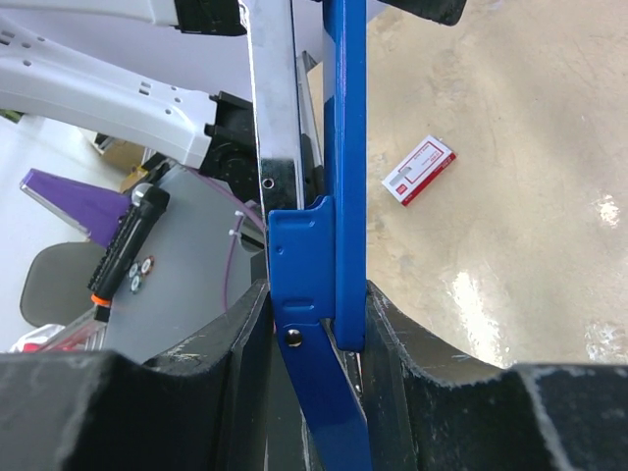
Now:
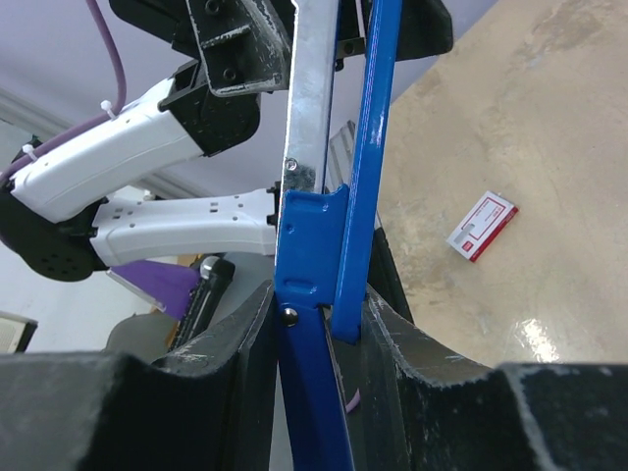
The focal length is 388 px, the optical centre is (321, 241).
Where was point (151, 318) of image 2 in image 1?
[82, 247]
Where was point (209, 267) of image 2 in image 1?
[141, 194]
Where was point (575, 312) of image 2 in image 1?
[491, 260]
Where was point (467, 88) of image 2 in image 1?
[427, 27]
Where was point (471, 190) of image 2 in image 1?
[414, 134]
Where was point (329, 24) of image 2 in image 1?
moved
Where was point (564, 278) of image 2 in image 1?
[487, 227]
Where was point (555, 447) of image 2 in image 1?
on the gripper
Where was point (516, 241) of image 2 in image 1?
[449, 188]
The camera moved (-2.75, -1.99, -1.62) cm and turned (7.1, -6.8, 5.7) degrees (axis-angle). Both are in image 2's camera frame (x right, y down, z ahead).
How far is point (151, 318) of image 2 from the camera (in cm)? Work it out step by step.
Match in image 1: (82, 247)
Lens distortion: small
Without the rotation = (82, 247) rotated by (-7.1, 6.8, -5.7) degrees = (143, 314)
Shift in x = 143 - 151 = -8 px, too small to triangulate
Depth ~ 136.7 cm
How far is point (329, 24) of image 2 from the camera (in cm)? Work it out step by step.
Match in image 1: it moved, so can't triangulate
Depth ~ 11.7 cm
